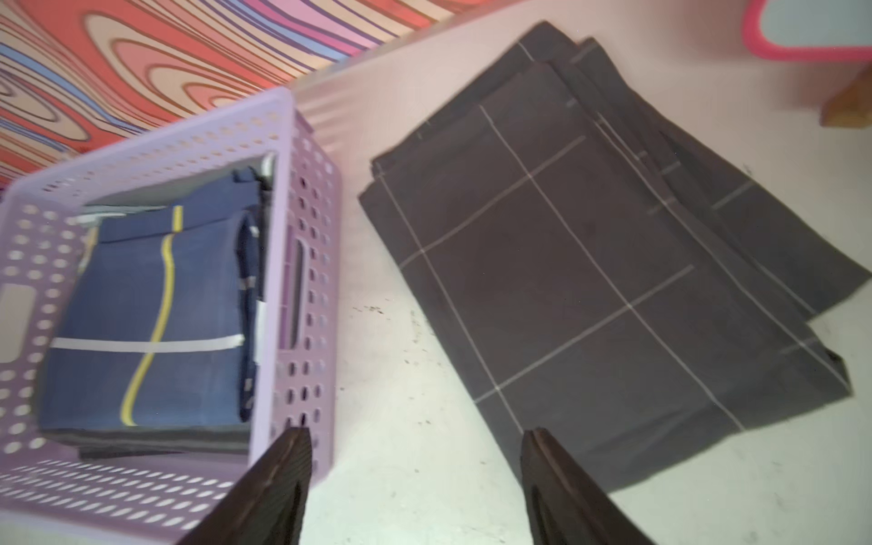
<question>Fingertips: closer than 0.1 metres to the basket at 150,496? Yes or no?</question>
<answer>No</answer>
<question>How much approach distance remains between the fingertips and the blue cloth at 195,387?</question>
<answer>0.093 metres</answer>
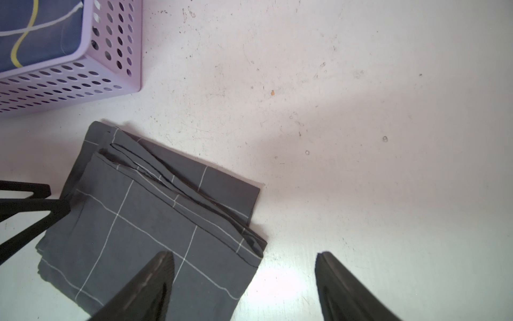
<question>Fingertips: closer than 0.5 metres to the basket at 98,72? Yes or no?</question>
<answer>Yes</answer>
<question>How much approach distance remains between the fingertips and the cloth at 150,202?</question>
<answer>0.110 metres</answer>
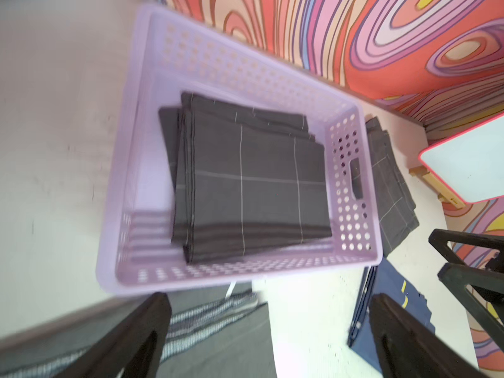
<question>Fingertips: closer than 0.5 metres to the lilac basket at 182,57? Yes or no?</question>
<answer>Yes</answer>
